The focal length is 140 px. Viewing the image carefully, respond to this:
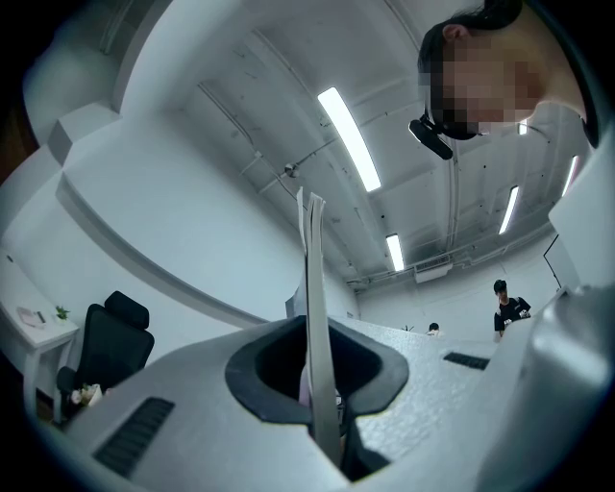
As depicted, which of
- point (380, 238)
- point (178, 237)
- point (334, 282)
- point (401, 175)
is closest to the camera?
point (178, 237)

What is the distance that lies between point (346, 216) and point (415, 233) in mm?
1827

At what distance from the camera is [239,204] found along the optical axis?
1.743 m

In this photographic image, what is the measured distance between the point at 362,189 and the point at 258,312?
2.189 meters

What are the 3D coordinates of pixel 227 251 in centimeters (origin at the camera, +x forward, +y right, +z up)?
(141.9, -85.6, -5.9)

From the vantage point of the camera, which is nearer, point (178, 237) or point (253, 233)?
point (178, 237)

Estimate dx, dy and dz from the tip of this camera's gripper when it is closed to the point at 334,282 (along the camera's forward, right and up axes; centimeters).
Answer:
(335.3, 63.5, -83.5)

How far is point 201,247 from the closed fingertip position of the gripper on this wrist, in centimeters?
148.0

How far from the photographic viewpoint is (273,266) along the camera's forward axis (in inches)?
76.15

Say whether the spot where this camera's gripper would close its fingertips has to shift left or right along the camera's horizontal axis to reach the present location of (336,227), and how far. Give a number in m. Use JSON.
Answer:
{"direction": "right", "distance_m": 0.565}

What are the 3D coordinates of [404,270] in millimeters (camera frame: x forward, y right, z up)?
(3570, 2631, -684)

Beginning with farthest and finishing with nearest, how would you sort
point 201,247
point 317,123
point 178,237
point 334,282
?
point 334,282 > point 317,123 > point 201,247 > point 178,237

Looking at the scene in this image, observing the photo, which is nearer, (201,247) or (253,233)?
(201,247)

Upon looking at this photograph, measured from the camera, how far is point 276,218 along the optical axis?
7.547 ft

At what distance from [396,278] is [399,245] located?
2.304 metres

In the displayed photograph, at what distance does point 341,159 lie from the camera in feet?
5.794

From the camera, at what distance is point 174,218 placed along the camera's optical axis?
3.349ft

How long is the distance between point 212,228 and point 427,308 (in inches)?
194.26

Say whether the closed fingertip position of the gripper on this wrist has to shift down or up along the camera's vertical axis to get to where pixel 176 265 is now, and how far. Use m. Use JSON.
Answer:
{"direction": "down", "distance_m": 0.111}

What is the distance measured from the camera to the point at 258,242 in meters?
1.842

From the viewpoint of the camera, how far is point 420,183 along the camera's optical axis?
2115 mm

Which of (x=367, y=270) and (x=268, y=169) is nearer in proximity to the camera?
(x=268, y=169)

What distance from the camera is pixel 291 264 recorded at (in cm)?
227.7

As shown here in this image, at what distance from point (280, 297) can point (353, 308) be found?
2.976 meters

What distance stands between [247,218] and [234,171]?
0.741m

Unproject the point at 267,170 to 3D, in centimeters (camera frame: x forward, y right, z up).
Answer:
(187.6, -57.5, 106.0)

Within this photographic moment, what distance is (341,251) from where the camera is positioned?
3043 millimetres
